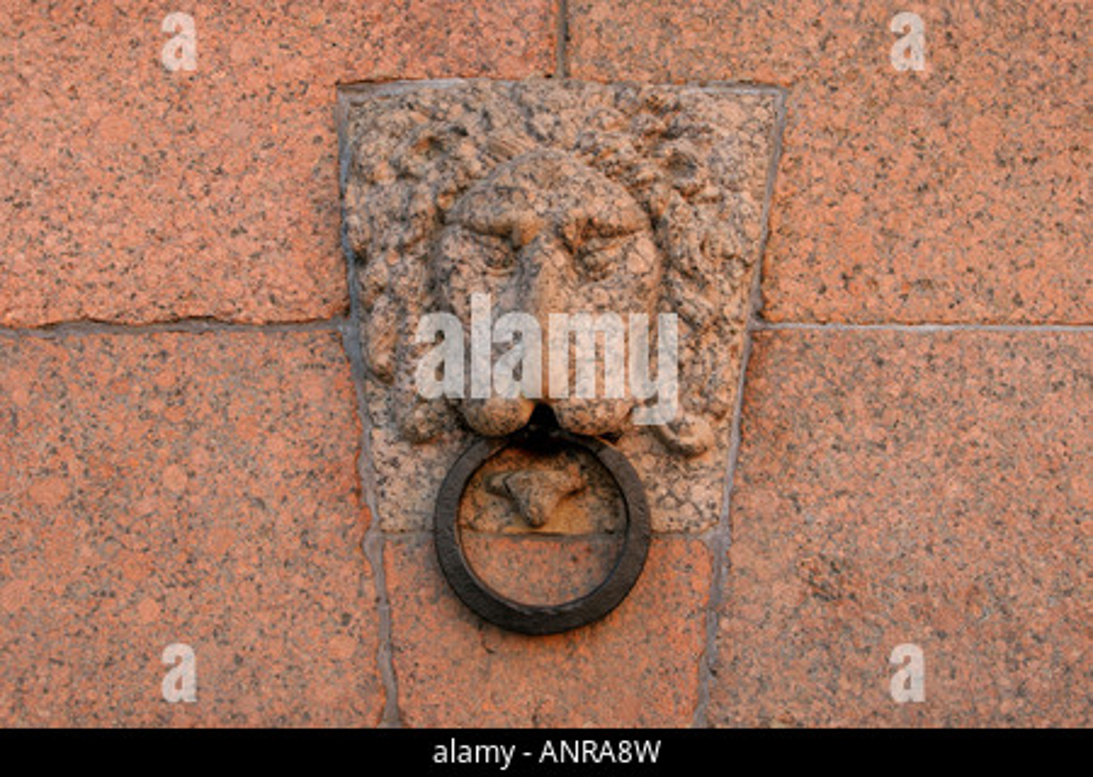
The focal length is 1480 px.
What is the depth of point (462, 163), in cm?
137.7
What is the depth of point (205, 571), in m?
1.407
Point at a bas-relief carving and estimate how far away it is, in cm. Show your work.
Position in the image: (557, 251)
Opposite edges: (479, 528), (610, 86)
Size in the image = sqrt((610 - 479)^2 + (528 - 86)^2) = 461 px
True size ≈ 43.3 cm
Distance = focal length * true size / size in the image = 1480 * 43.3 / 461 = 139.0 cm
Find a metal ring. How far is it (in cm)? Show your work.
Position in the image: (523, 610)
Opposite edges: (435, 540), (649, 540)
Size in the image = 649 - 435 = 214 px
True size ≈ 19.6 cm
Distance = focal length * true size / size in the image = 1480 * 19.6 / 214 = 135.6 cm
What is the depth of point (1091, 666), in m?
1.387
